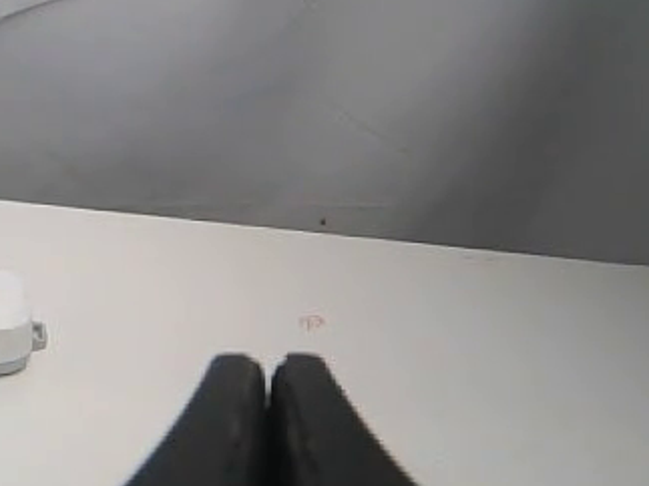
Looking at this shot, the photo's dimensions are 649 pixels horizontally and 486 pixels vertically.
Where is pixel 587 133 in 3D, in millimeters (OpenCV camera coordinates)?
(253, -106, 976)

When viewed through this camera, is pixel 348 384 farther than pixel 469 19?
No

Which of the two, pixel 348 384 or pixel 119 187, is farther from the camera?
pixel 119 187

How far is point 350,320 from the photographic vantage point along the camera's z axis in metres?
0.60

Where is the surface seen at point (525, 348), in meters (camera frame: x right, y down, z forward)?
(0.118, 0.062, 0.601)

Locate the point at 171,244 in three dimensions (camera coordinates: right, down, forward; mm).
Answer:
(-103, 1, 660)

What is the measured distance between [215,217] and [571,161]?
353mm

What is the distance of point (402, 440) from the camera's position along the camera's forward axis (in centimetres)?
50.1

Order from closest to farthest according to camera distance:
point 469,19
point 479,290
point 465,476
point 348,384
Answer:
1. point 465,476
2. point 348,384
3. point 479,290
4. point 469,19

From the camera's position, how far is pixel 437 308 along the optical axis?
63.1 centimetres

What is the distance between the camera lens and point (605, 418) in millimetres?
547

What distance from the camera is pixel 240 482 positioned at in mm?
86

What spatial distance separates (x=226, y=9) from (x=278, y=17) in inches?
1.91

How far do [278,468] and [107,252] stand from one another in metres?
0.56

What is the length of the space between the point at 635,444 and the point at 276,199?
1.683ft

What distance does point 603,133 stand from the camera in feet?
3.21

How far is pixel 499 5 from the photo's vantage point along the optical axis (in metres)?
0.92

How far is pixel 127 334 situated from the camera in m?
0.55

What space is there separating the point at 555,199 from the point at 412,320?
433 mm

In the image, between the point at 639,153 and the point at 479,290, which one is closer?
the point at 479,290

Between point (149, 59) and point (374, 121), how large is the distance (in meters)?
0.22

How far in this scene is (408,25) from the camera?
3.011 ft

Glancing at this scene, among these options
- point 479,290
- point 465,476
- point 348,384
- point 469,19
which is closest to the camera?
point 465,476
